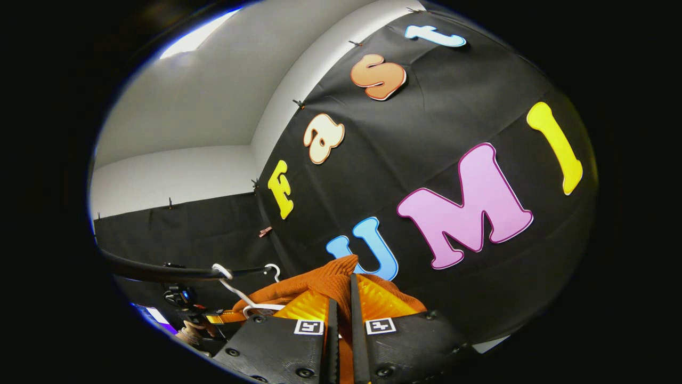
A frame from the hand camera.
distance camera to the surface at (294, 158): 81 centimeters
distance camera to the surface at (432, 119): 38 centimeters
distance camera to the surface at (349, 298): 10 centimeters
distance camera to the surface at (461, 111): 32 centimeters
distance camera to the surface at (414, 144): 43 centimeters
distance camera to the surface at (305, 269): 82 centimeters
